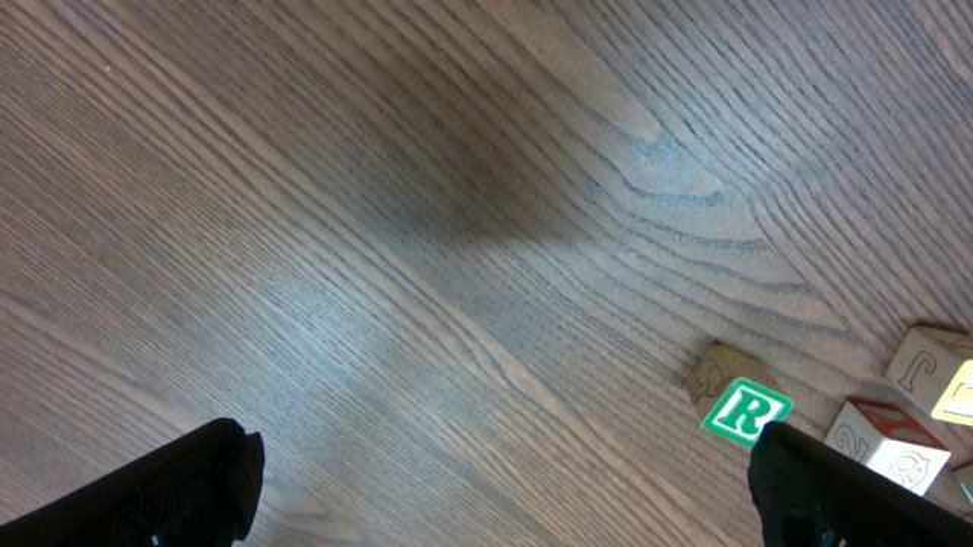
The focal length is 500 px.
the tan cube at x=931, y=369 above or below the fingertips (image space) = above
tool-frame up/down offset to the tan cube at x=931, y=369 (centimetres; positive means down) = 5.7
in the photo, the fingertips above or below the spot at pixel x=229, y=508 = above
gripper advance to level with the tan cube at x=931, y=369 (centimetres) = 10.1
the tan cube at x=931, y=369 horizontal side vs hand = right
